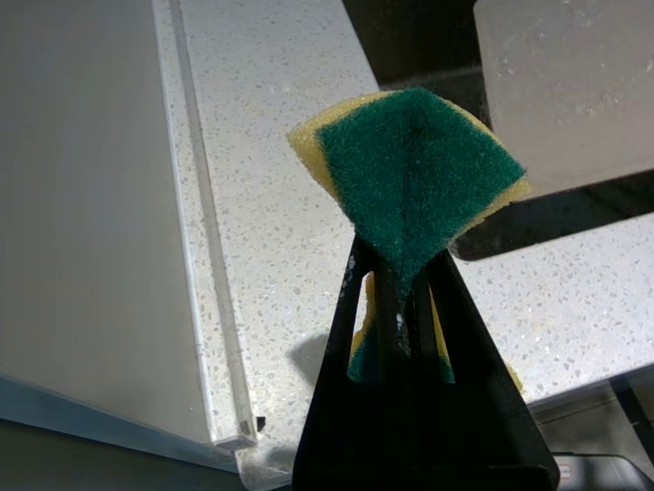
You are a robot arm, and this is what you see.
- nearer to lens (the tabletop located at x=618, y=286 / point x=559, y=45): tabletop located at x=618, y=286
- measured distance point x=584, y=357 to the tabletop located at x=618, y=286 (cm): 5.7
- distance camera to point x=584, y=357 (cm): 28.4
